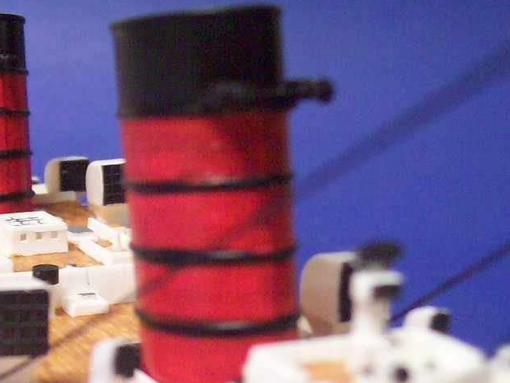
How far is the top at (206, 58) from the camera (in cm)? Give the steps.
Opposite edges: (115, 66), (282, 51)
True size ≈ 1.5 cm
Apparent size = √((282 − 115)² + (66 − 51)²) = 168 px
Focal length ≈ 1080 px
Depth = focal length × true size / apparent size = 1080 × 1.5 / 168 = 9.6 cm
